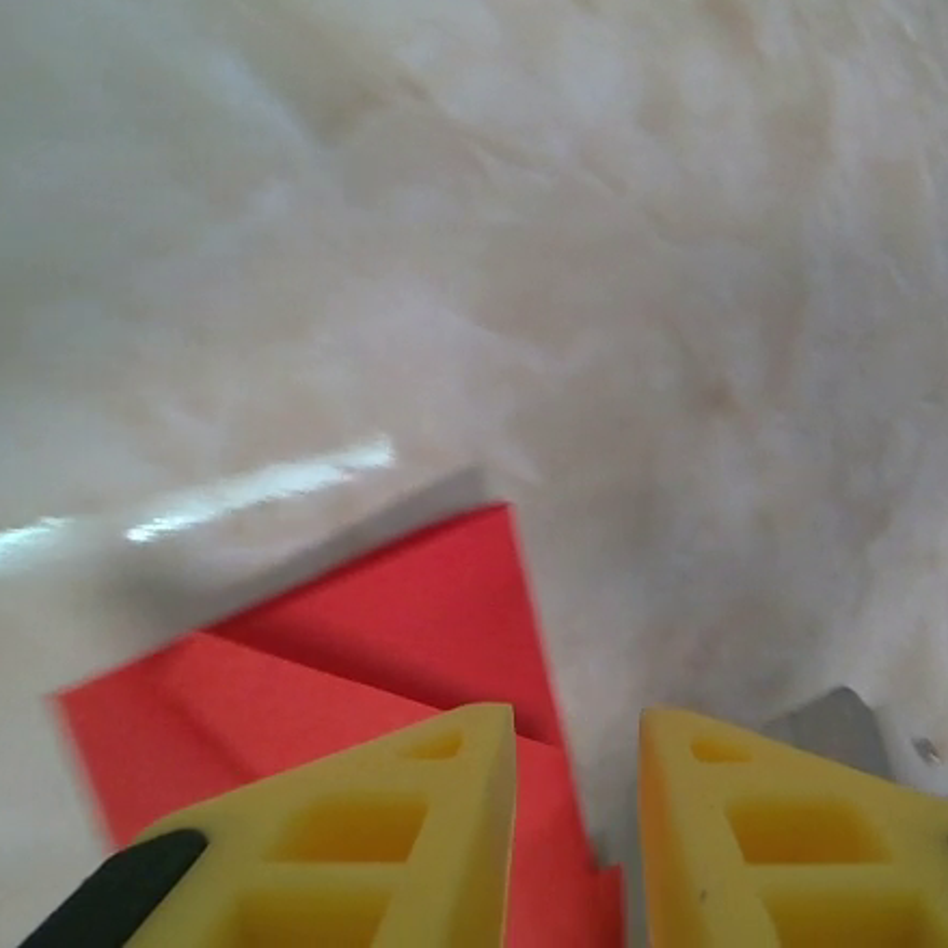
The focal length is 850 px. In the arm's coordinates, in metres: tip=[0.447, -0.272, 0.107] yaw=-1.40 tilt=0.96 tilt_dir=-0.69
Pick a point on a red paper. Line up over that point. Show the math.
Red paper: pixel (415, 633)
Where the gripper would land: (222, 660)
Gap right in the picture ≈ 0.040 m
Gap up in the picture ≈ 0.001 m
Picture right, in the arm's axes = (cos(yaw), sin(yaw)) = (cos(-1.40), sin(-1.40)) = (0.170, -0.985)
Picture up, in the arm's axes = (-sin(yaw), cos(yaw)) = (0.985, 0.170)
Move = gap right × picture right + gap up × picture up = 0.040 × (0.170, -0.985) + 0.001 × (0.985, 0.170) = (0.008, -0.039) m
Target = tip + move = (0.447, -0.272) + (0.008, -0.039) = (0.455, -0.311) m
Distance to move = √(0.008² + (-0.039)²) = 0.040 m
Lined up already (within 0.02 m)? 0.040 ≥ 0.02, so no
